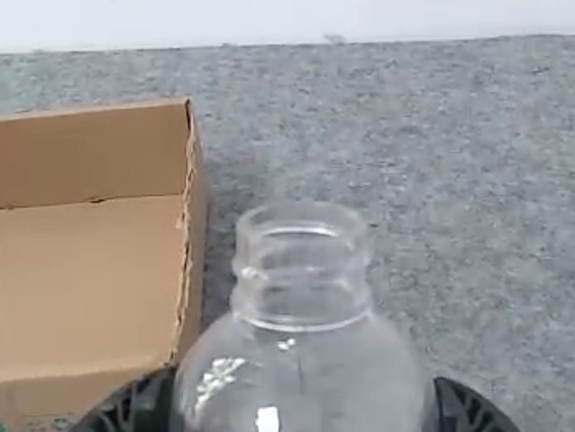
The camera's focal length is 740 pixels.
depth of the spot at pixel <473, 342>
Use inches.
Close to 11.4 inches.
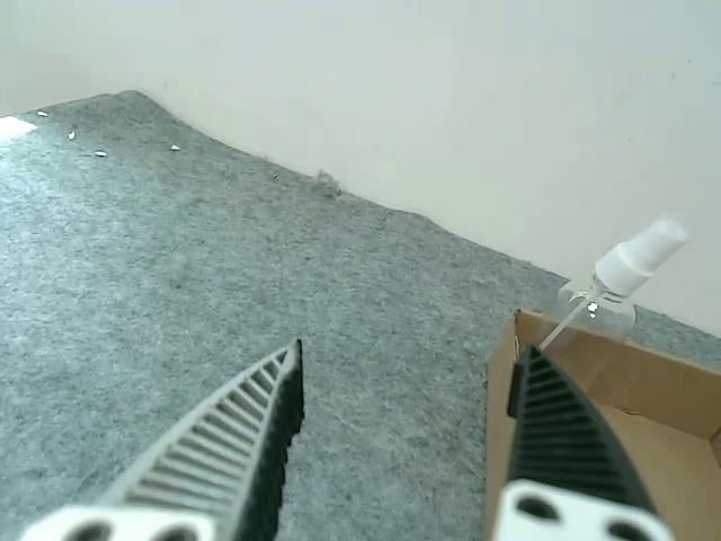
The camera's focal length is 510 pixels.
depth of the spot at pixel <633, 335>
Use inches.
Close to 16.8 inches.
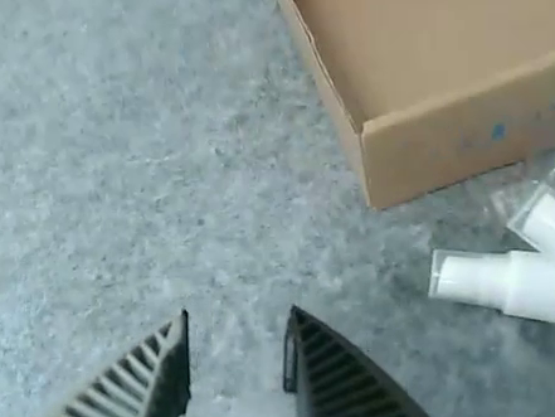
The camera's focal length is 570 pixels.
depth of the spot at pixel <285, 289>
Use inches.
Close to 8.9 inches.
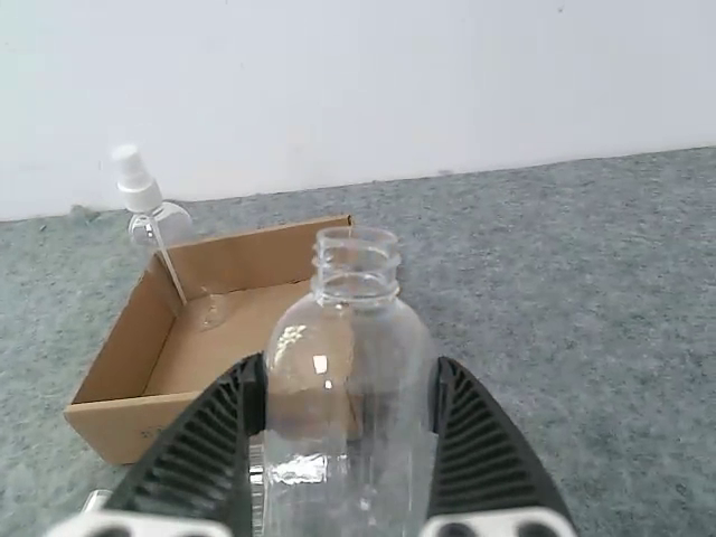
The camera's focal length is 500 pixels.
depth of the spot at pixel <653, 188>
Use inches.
Close to 16.4 inches.
